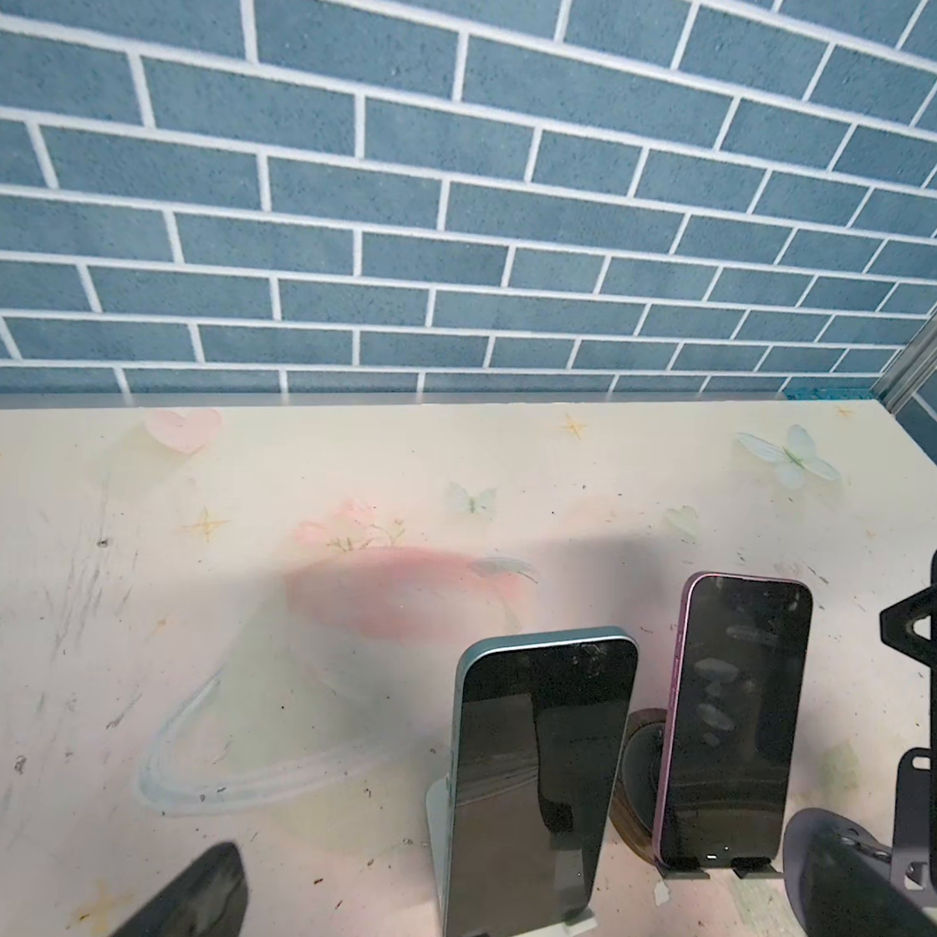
Input: Suppose the black phone at (x=542, y=688) gets towed away from the purple phone at (x=743, y=614). Which side of the black phone at (x=542, y=688) is at the front, right or left?
Output: Left.
Input: Which way, left or right, would the black phone at (x=542, y=688) travel in the picture if someone kicked it straight away from the purple phone at (x=743, y=614)?
Output: Left.
